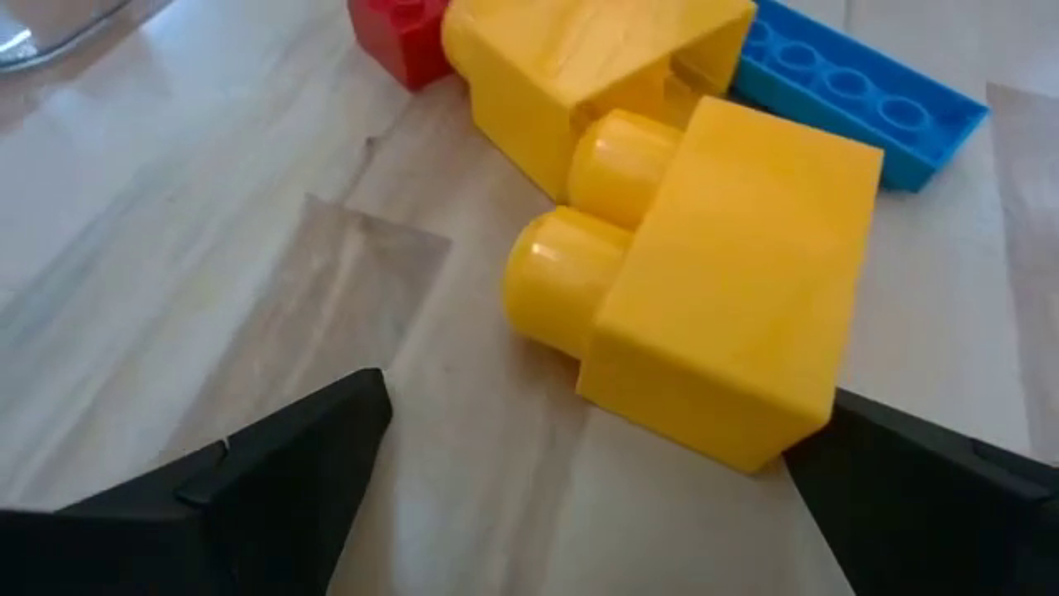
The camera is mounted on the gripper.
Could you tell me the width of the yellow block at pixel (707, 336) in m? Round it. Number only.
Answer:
0.05
